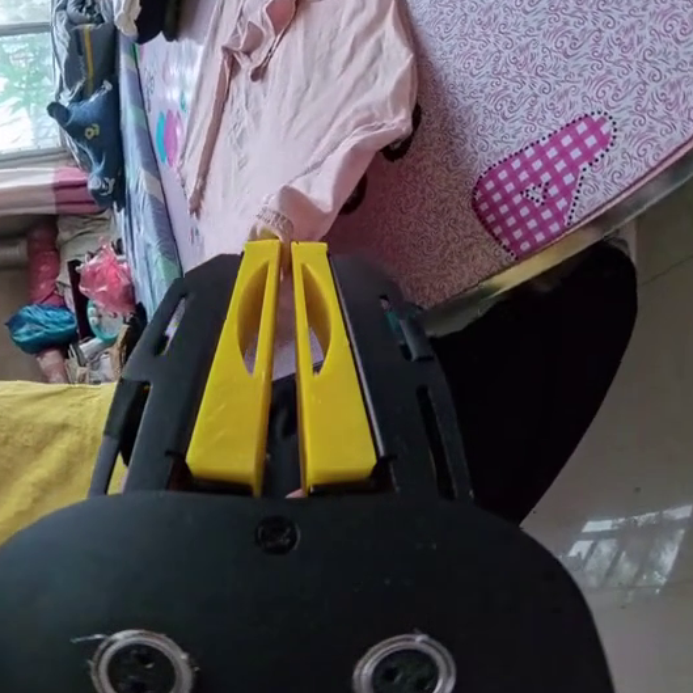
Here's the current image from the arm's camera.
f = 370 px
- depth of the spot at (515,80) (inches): 7.0
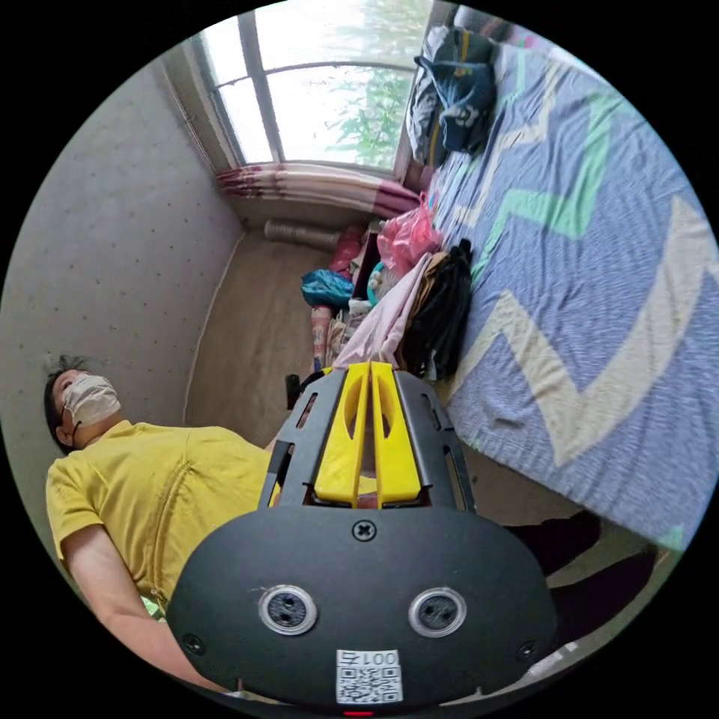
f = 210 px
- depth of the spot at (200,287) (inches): 68.7
